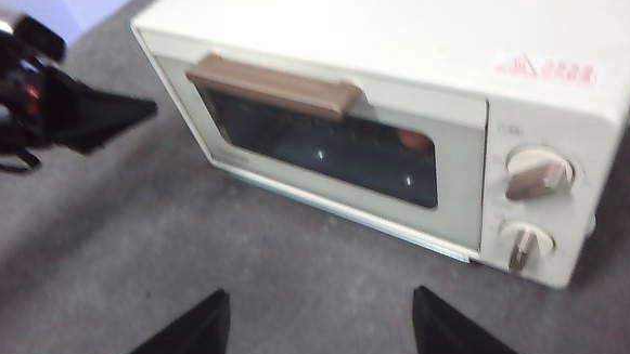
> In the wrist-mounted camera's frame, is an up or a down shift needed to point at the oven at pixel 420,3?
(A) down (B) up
(B) up
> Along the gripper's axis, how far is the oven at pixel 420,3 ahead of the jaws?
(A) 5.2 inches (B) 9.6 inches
(B) 9.6 inches
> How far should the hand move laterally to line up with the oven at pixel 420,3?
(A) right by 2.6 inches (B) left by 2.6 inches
(A) right by 2.6 inches
